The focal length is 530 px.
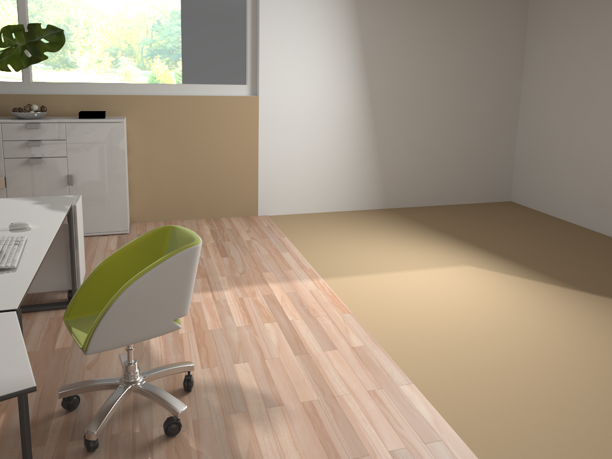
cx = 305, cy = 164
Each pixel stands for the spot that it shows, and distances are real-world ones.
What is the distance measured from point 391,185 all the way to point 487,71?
1.80 m

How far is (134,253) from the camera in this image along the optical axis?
2.48m

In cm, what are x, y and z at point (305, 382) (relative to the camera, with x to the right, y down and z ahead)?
(0, 111, 268)

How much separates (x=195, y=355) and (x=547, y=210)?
15.5 ft

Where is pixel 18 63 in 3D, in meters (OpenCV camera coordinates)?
(-2.53, -0.89, 4.63)

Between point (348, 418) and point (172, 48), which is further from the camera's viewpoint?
point (172, 48)

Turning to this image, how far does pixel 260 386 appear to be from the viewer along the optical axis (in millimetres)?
2634

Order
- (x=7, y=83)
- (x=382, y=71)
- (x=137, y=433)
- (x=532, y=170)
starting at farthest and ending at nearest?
(x=532, y=170)
(x=382, y=71)
(x=7, y=83)
(x=137, y=433)

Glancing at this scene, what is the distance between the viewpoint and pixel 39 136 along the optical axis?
4.65 meters

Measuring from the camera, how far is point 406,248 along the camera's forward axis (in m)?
4.81

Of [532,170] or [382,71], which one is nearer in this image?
[382,71]

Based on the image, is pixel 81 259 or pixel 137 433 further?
pixel 81 259

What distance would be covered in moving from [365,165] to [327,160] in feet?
1.53

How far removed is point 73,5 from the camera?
498 centimetres

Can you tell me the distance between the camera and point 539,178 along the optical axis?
6.24m

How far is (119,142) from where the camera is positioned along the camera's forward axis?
15.9 ft

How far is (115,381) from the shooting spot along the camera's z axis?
239cm

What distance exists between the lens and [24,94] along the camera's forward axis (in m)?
4.89

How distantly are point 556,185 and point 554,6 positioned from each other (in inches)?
79.5

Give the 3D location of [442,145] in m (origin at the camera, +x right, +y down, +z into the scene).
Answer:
(1.64, -0.23, 6.30)

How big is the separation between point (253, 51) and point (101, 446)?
411cm

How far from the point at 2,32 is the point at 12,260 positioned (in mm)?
3157

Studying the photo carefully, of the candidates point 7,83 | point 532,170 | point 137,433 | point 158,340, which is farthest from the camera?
point 532,170
